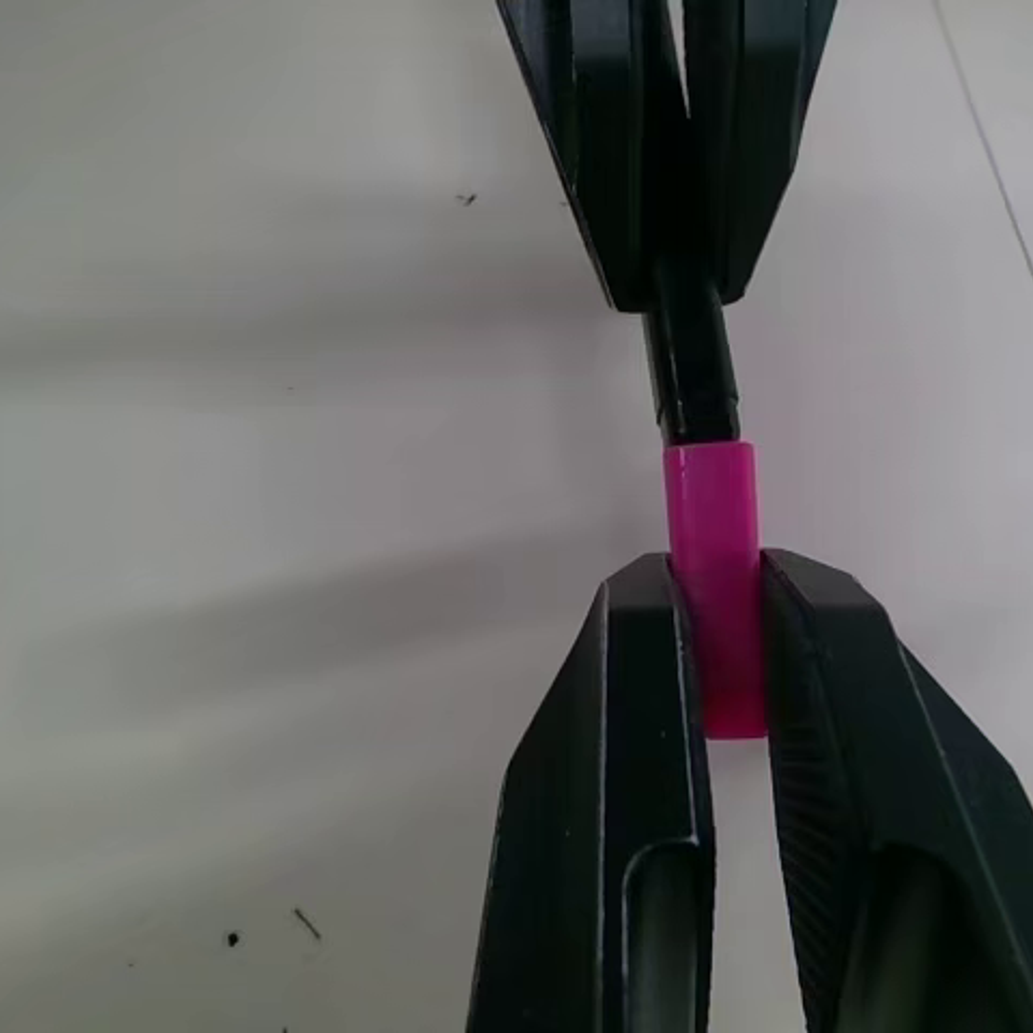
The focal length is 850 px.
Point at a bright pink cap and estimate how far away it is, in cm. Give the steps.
Location: (709, 478)
Edges: (707, 443), (730, 737)
Apparent span = sqrt((730 - 707)**2 + (737 - 443)**2) = 295 px
Real span ~ 3.2 cm
Depth = focal length * real span / apparent span = 850 * 3.2 / 295 = 9.2 cm
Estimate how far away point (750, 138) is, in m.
0.09
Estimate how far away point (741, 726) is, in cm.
9.2
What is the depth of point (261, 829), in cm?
12.1
